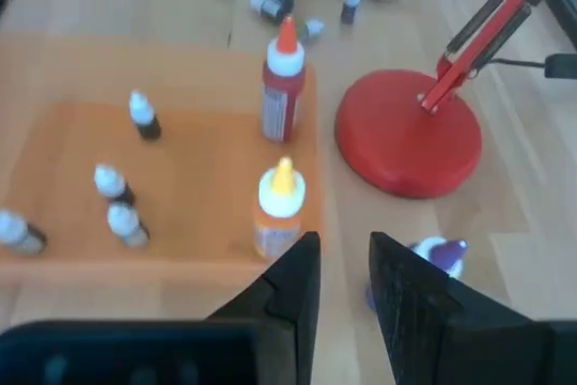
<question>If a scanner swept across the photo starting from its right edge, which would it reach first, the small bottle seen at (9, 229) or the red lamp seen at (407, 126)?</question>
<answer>The red lamp</answer>
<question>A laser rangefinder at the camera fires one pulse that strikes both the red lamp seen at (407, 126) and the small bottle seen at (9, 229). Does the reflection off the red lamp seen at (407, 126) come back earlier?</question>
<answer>No</answer>
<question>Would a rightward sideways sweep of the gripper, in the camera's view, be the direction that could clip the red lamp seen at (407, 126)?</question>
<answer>Yes</answer>
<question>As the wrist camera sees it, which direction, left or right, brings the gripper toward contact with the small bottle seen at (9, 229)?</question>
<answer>Left</answer>
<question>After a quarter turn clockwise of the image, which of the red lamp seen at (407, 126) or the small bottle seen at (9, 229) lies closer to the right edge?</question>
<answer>The red lamp</answer>
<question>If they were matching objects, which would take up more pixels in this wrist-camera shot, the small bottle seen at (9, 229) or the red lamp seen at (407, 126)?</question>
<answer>The small bottle</answer>
